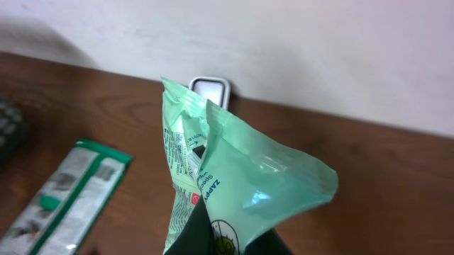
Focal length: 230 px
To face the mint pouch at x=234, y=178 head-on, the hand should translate 0.1 in right and 0.9 in up.
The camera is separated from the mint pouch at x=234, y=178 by 3.1 in.
